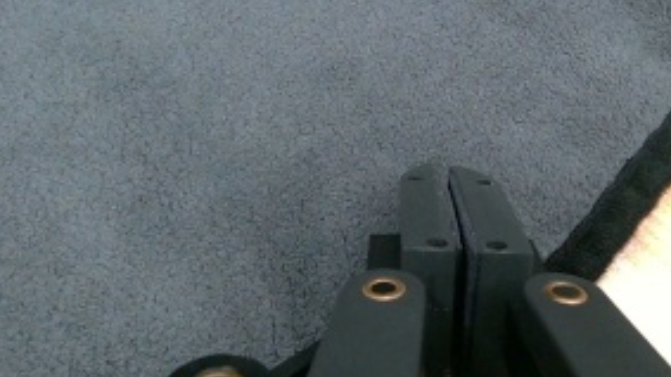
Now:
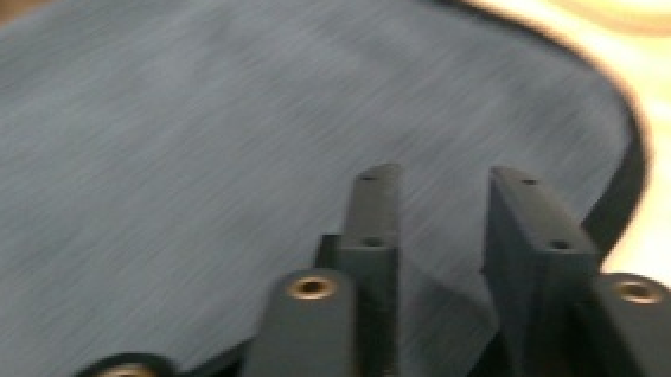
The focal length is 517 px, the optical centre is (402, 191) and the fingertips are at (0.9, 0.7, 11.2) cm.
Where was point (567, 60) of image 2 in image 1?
out of view
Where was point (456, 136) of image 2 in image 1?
[553, 3]
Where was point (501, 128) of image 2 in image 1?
out of view
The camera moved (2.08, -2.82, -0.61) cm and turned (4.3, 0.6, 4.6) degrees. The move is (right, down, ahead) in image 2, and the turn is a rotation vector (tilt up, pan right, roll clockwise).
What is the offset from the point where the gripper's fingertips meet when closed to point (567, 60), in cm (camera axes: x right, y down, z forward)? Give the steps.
Match in image 1: out of view, so can't triangulate
Depth ≈ 17.0 cm
Right of the camera = (x - centre x) * depth / focal length = (567 - 402) * 17.0 / 517 = 5.4 cm
Down from the camera = (y - centre y) * depth / focal length = (60 - 191) * 17.0 / 517 = -4.3 cm
Offset = (right, down, depth) - fingertips = (5.4, -4.3, 17.0) - (0.9, 0.7, 11.2) = (4.5, -5.0, 5.8) cm
If I closed now, would that point be between the fingertips? no
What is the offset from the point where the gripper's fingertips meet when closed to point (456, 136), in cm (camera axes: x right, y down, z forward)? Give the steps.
Match in image 1: (553, 3)
Lens distortion: small
Corrected for the turn = (553, 3) rotated by (-4.3, -0.6, -4.6) degrees = (530, 35)
Shift in y = 35 - 136 = -101 px
Pixels from centre = 35 - 191 = -156 px
Depth = (focal length * move down - pixels from centre * move ahead) / shift = (517 * (-2.82) - (-156) * (-0.61)) / (-101) = (-1457.94 - 95.16) / (-101) = -1553.1 / (-101) = 15.4 cm
Right of the camera = (x - centre x) * depth / focal length = (456 - 402) * 15.4 / 517 = 1.6 cm
Down from the camera = (y - centre y) * depth / focal length = (136 - 191) * 15.4 / 517 = -1.6 cm
Offset = (right, down, depth) - fingertips = (1.6, -1.6, 15.4) - (0.9, 0.7, 11.2) = (0.7, -2.3, 4.2) cm
If I closed now, would that point be between the fingertips? no
